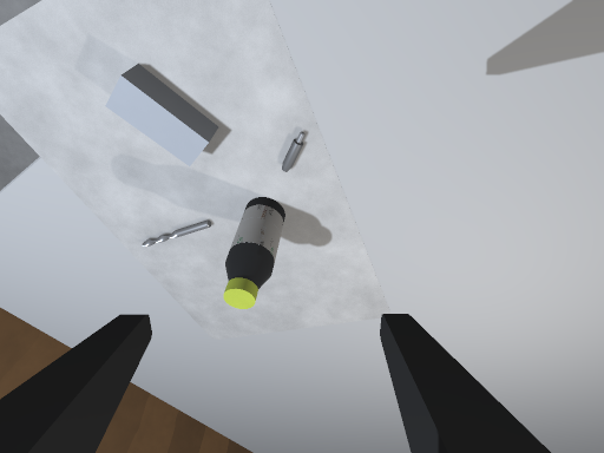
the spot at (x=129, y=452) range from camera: 799 millimeters
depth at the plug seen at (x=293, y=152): 356 millimeters
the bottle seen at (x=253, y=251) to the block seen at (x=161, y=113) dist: 150 millimeters
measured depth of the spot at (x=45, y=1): 301 millimeters
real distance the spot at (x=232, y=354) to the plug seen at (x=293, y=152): 444 millimeters
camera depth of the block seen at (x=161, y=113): 320 millimeters
